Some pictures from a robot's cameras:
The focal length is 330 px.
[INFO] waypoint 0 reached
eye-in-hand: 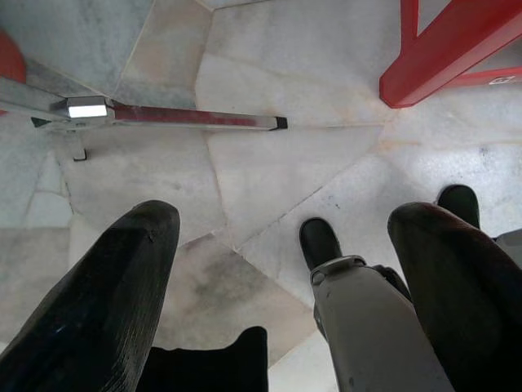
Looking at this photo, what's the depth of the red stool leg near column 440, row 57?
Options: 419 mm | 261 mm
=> 419 mm
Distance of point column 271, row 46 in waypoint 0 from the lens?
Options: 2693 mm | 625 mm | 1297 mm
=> 625 mm
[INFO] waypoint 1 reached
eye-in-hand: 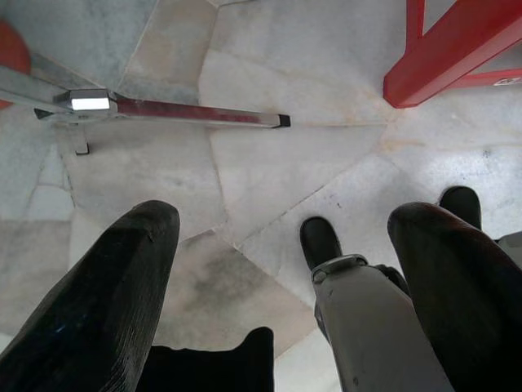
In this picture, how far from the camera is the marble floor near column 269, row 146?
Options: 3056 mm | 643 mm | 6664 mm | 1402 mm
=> 643 mm
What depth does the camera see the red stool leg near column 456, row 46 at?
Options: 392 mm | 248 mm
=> 392 mm
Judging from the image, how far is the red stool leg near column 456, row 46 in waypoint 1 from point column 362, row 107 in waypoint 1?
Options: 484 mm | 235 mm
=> 235 mm
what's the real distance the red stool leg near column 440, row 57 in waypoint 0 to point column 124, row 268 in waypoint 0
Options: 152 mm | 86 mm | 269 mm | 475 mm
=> 475 mm
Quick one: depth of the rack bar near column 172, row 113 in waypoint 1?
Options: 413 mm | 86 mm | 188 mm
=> 413 mm
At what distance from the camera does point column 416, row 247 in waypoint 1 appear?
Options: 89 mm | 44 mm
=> 89 mm
